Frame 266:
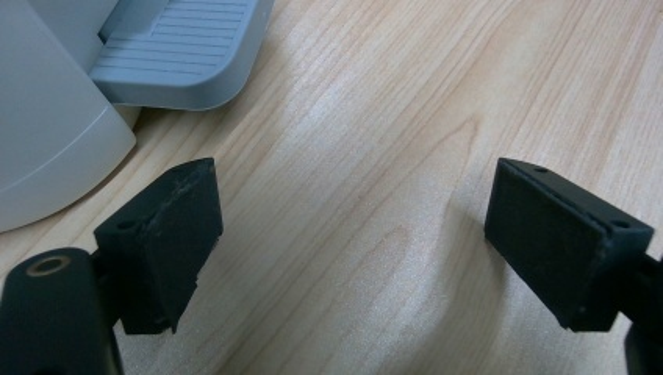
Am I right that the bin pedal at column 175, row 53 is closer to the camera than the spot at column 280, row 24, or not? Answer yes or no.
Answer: Yes.
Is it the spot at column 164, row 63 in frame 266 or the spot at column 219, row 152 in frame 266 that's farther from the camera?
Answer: The spot at column 219, row 152 in frame 266.
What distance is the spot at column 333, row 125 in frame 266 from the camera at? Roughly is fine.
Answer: About 5 inches.
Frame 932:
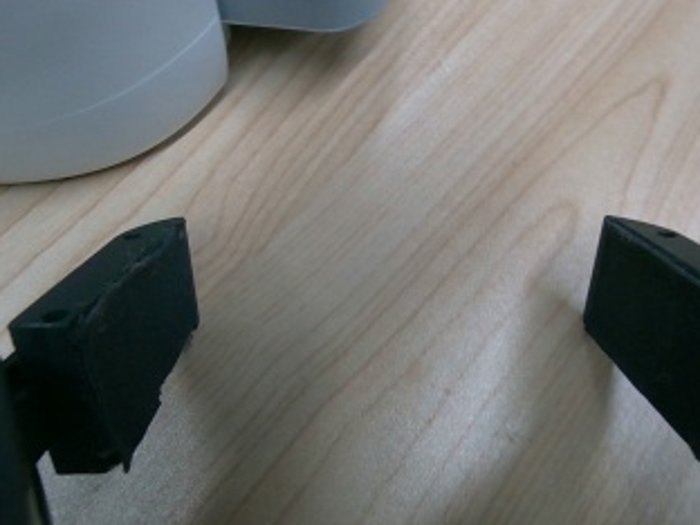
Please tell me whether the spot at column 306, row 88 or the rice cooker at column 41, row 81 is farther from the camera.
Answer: The spot at column 306, row 88.
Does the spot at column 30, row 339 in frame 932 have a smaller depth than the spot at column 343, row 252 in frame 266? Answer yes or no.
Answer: Yes.
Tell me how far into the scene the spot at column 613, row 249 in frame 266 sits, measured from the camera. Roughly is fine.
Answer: About 2 inches.
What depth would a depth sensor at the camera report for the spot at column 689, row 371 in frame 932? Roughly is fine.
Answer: About 3 inches.
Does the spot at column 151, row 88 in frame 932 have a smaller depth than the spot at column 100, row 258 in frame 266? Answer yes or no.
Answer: No.
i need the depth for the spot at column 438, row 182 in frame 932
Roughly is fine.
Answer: About 5 inches.
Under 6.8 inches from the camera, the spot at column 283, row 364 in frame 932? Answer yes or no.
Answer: Yes.
